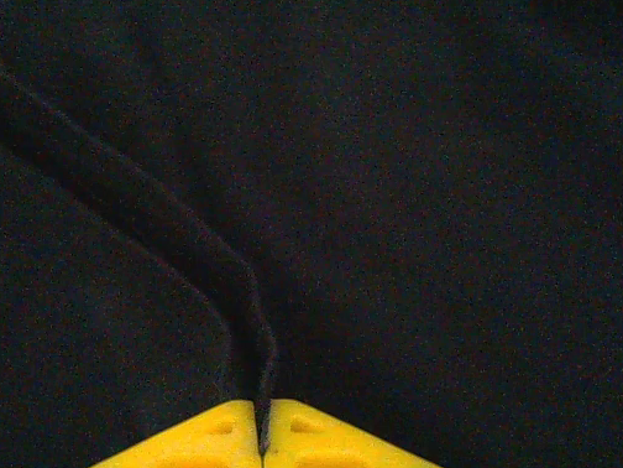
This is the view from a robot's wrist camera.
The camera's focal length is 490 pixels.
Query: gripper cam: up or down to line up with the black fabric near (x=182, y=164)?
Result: Shift up.
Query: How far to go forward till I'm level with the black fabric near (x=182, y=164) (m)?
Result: 0.081 m or so.
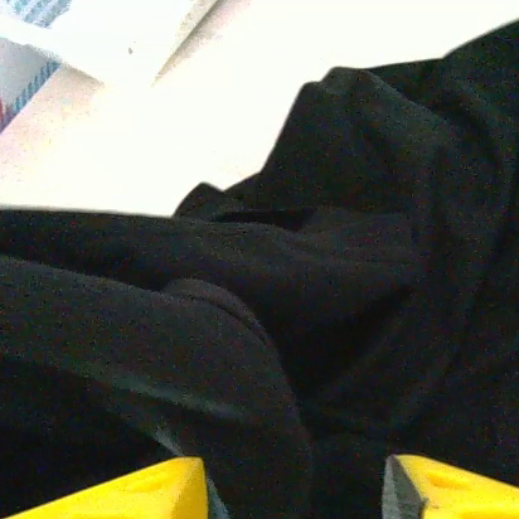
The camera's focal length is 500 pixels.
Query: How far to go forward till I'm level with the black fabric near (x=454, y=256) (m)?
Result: 0.187 m or so.
